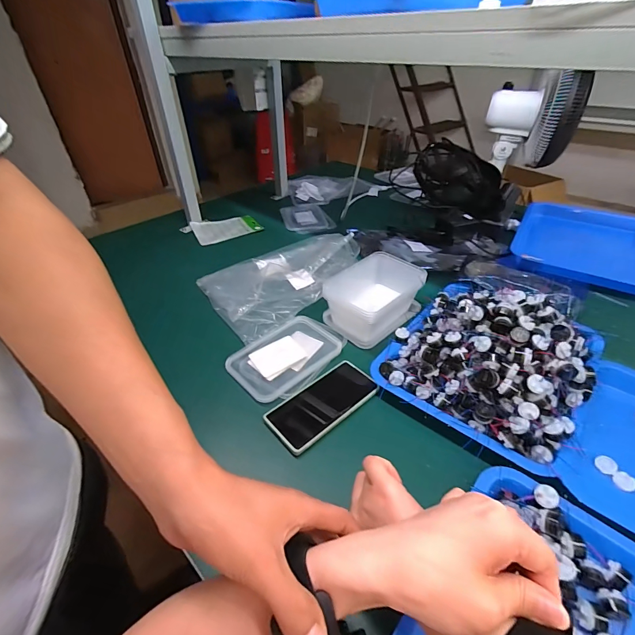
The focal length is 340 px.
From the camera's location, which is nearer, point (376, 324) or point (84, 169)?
point (376, 324)

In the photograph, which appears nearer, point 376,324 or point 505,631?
point 505,631

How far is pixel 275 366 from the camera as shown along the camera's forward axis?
536 mm

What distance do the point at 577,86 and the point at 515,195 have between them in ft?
0.951

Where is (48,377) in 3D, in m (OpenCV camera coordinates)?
(-0.172, 0.038, 0.220)

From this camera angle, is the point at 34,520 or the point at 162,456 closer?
the point at 162,456

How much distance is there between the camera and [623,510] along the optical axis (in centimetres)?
36.8

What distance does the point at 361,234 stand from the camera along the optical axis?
0.874 meters

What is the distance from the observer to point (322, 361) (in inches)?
21.58

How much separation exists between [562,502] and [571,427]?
0.294 ft

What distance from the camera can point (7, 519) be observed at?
0.256 metres

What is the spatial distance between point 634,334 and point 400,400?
648 mm

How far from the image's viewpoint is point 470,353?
17.77 inches

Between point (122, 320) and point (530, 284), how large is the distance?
70.5 centimetres

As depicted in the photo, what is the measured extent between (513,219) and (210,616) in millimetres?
1007

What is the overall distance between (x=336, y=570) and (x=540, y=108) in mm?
1232

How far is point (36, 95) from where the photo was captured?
1.762 meters

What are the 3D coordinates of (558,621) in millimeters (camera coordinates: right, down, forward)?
(130, 164, 186)

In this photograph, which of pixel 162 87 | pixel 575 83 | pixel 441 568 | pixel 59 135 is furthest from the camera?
pixel 59 135

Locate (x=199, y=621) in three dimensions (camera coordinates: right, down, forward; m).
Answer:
(-0.074, 0.190, 0.215)

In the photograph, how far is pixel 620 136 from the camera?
6.727 feet

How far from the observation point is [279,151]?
102.3cm

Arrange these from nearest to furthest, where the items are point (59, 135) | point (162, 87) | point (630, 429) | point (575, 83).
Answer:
point (630, 429)
point (162, 87)
point (575, 83)
point (59, 135)
